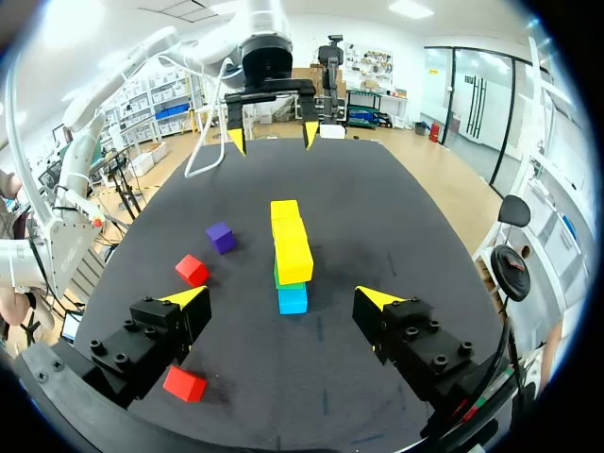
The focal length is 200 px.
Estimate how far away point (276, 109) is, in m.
3.45
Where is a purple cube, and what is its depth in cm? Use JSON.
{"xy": [221, 235], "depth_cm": 27.4}
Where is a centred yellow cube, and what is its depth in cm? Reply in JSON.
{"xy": [294, 259], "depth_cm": 16.7}
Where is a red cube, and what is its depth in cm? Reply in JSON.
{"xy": [192, 269], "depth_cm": 22.9}
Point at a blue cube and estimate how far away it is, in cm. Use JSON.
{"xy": [293, 299], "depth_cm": 20.1}
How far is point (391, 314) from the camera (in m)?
0.06
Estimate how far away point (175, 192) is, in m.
0.43
